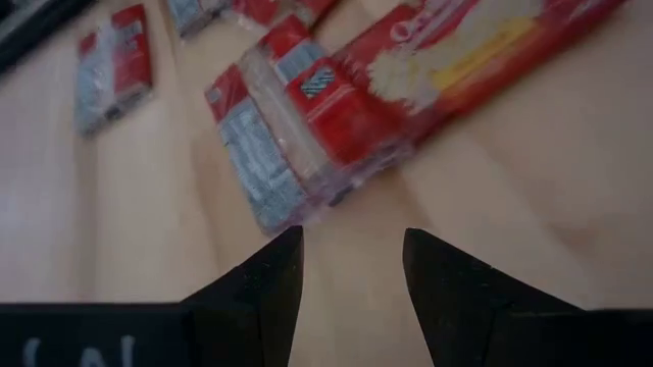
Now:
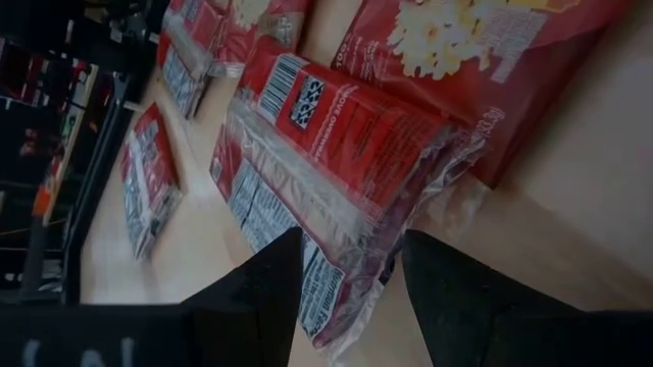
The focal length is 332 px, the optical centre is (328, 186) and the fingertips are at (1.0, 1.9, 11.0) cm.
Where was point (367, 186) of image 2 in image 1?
[342, 151]
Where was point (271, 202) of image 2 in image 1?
[263, 136]
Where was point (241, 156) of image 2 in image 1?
[246, 95]
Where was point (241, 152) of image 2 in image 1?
[247, 92]
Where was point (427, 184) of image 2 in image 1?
[374, 161]
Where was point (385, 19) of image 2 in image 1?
[369, 54]
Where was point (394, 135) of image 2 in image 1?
[366, 128]
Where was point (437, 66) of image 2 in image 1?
[387, 94]
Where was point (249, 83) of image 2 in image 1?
[270, 44]
